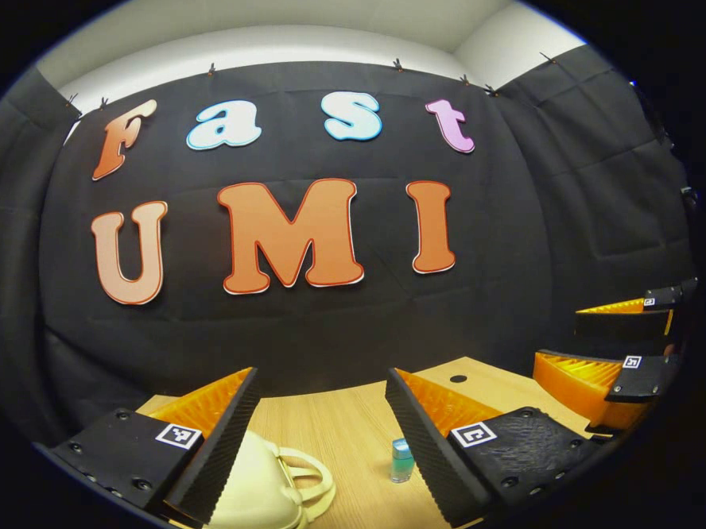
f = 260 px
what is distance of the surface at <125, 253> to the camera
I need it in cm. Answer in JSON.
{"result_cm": 54.0}
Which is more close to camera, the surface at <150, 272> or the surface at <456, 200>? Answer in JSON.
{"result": "surface at <150, 272>"}
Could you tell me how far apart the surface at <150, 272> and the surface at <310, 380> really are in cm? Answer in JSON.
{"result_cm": 61.6}
